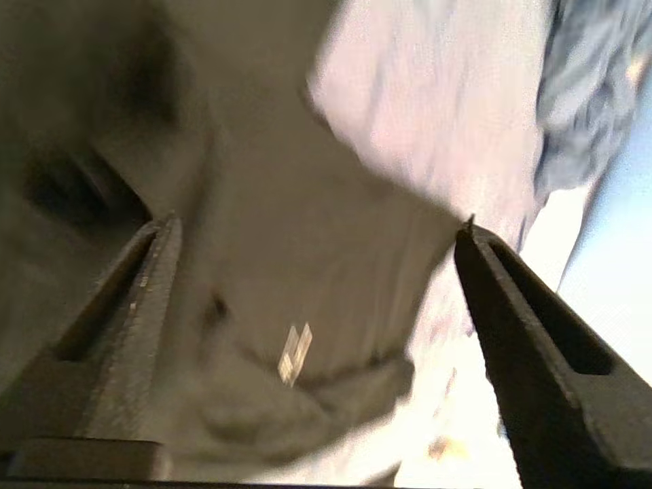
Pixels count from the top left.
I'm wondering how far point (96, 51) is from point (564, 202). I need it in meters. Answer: Straight line: 1.145 m.
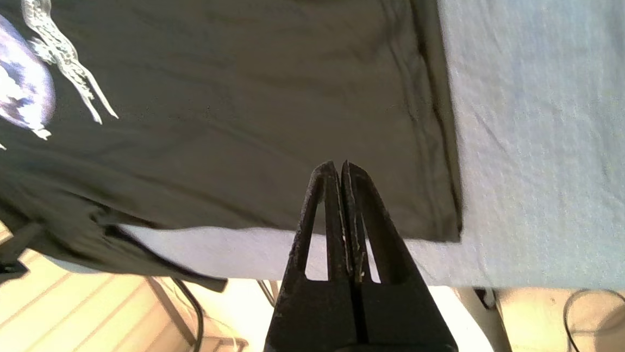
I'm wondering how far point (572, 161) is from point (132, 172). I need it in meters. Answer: Straight line: 0.394 m.
